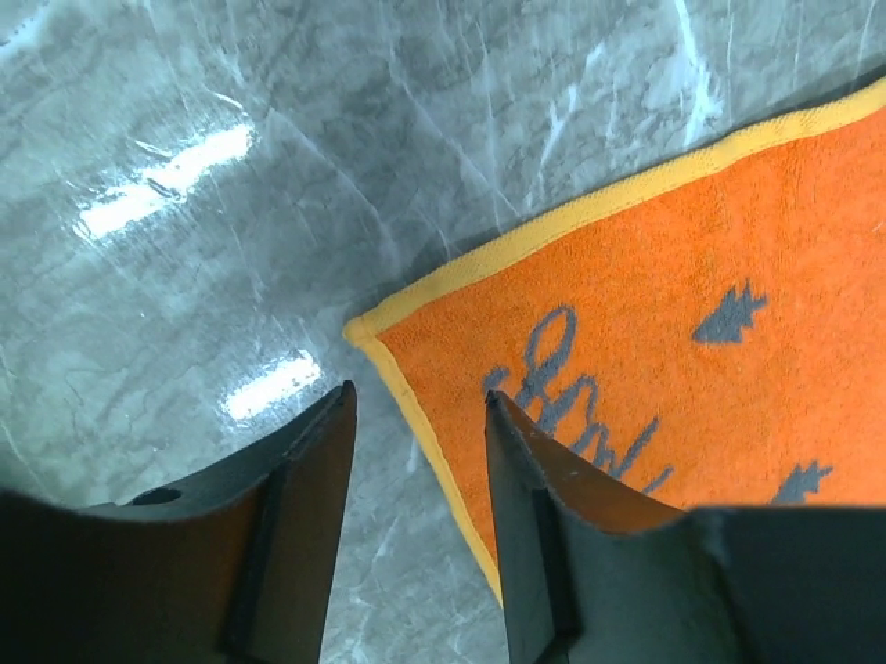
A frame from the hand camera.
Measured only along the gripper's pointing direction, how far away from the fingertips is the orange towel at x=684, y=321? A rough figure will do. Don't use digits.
Seven centimetres
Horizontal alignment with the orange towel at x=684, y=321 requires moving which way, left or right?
Right
